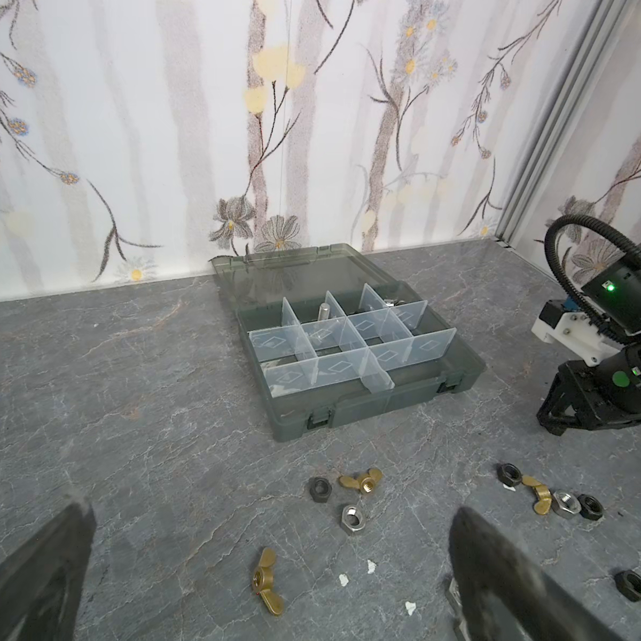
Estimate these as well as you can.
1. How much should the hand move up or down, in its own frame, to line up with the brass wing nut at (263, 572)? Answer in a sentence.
I'd say 0.24 m down.
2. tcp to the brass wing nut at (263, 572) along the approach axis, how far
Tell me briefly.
Around 0.13 m to go.
